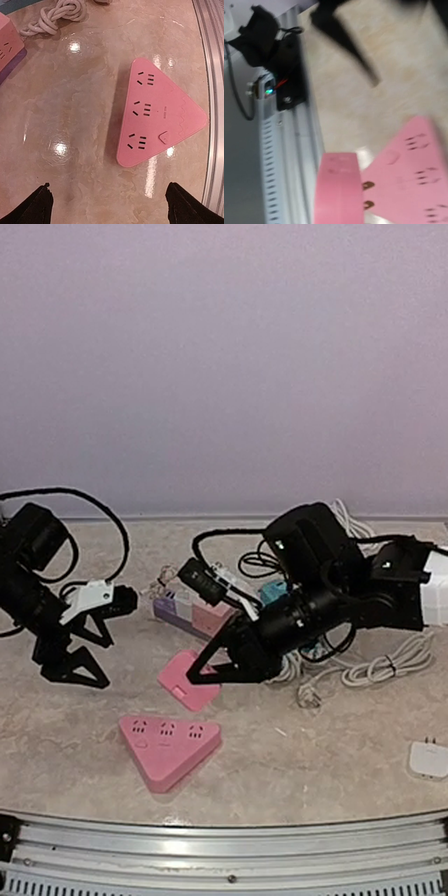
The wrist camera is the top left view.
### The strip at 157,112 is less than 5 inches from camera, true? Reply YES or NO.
NO.

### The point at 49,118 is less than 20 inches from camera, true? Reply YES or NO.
YES.

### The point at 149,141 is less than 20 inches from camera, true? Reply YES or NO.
YES.

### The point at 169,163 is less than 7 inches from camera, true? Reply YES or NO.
NO.

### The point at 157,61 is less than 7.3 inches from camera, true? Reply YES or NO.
NO.

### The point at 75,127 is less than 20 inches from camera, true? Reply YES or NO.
YES.

